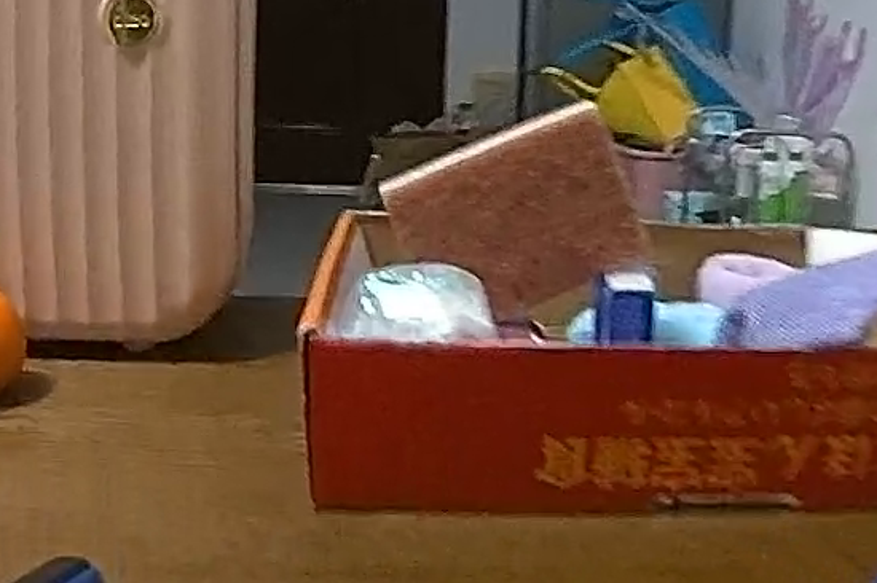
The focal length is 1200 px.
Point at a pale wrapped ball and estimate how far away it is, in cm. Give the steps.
Pixel: (421, 303)
Edge pixels: (350, 303), (487, 303)
Size in the image = 487 - 350 = 137 px
Physical size ~ 5.3 cm
Depth = focal length * physical size / size in the image = 1200 * 5.3 / 137 = 46.4 cm
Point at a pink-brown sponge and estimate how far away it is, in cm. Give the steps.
Pixel: (517, 207)
Edge pixels: (484, 139), (550, 303)
Size in the image = sqrt((550 - 484)**2 + (303 - 139)**2) = 177 px
Physical size ~ 7.5 cm
Depth = focal length * physical size / size in the image = 1200 * 7.5 / 177 = 50.8 cm
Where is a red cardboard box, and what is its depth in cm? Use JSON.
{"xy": [700, 446], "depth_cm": 44.4}
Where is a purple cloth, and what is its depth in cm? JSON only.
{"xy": [820, 295], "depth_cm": 45.2}
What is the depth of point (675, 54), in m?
2.721
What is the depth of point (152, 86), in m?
0.563
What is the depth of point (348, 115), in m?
4.887
